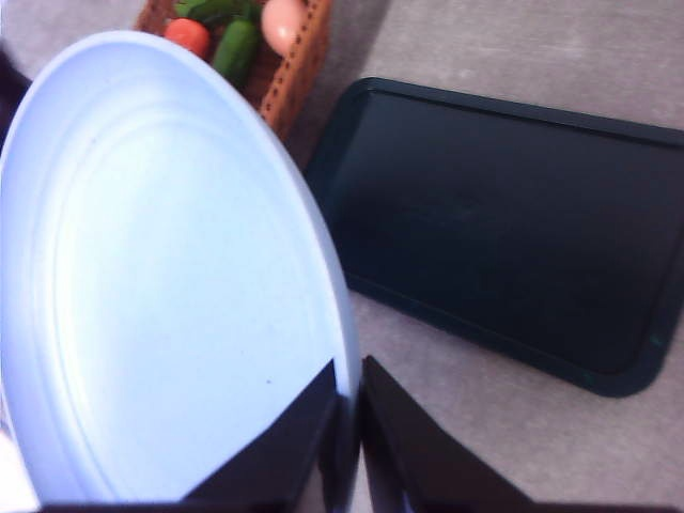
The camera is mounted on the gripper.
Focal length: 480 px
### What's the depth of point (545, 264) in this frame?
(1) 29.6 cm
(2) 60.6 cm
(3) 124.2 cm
1

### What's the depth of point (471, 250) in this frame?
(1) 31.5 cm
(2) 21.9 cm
1

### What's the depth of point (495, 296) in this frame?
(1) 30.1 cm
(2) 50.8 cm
1

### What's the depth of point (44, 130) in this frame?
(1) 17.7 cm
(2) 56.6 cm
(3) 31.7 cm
1

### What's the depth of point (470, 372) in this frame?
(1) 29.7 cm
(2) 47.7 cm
1

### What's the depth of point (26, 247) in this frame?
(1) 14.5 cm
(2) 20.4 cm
2

